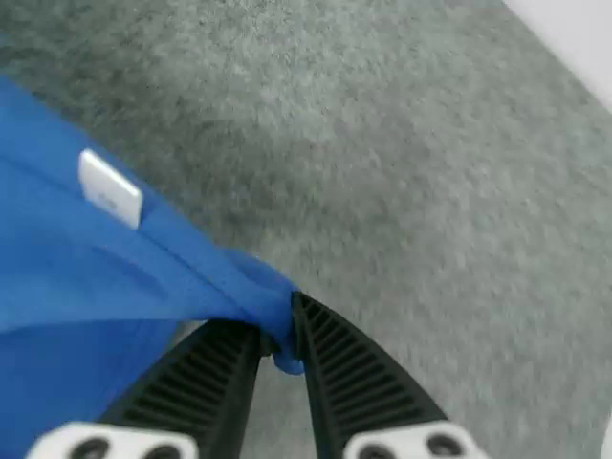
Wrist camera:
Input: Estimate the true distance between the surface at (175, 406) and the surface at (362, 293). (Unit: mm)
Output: 232 mm
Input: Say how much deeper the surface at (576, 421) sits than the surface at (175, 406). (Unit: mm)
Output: 320 mm
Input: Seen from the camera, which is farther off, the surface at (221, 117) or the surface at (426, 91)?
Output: the surface at (426, 91)
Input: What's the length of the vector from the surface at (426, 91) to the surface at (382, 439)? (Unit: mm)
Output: 299 mm
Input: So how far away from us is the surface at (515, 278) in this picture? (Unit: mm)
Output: 368 mm
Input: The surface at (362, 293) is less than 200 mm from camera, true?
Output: no
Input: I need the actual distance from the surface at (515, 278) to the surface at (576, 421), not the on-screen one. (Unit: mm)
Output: 160 mm
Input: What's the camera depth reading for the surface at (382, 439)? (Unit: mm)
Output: 75 mm
